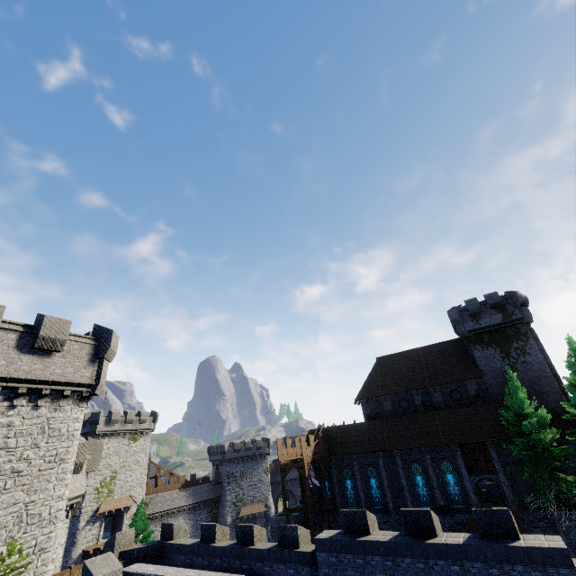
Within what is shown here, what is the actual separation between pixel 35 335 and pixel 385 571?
20559 millimetres

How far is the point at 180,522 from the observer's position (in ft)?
169

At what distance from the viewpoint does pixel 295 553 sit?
1479 cm

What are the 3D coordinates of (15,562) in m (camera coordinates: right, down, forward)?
(-11.97, 12.05, 12.66)

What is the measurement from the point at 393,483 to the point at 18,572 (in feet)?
102

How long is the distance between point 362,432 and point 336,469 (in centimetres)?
536

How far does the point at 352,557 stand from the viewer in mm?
13188

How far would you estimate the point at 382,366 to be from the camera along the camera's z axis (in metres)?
40.9

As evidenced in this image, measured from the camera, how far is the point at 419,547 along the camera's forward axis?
12055mm

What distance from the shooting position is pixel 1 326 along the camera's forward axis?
14.6 meters

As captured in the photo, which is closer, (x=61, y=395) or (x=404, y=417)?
(x=61, y=395)

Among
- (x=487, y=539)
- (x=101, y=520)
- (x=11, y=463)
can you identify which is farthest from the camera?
(x=101, y=520)

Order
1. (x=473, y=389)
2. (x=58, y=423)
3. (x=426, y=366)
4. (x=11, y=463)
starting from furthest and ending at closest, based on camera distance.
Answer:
(x=426, y=366), (x=473, y=389), (x=58, y=423), (x=11, y=463)

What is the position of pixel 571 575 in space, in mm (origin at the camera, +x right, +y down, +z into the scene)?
(9590, 9743, 9758)

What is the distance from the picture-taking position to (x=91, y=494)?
41625 millimetres

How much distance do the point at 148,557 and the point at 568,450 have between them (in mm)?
31693

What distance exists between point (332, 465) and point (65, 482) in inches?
1122

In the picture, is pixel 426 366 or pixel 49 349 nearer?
pixel 49 349

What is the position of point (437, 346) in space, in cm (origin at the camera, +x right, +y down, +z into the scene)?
(2008, 790, 3859)

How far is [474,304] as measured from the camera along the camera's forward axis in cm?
3469

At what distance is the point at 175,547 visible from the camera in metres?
18.7

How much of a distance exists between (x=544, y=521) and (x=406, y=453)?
11427 mm

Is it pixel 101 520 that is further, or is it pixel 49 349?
pixel 101 520
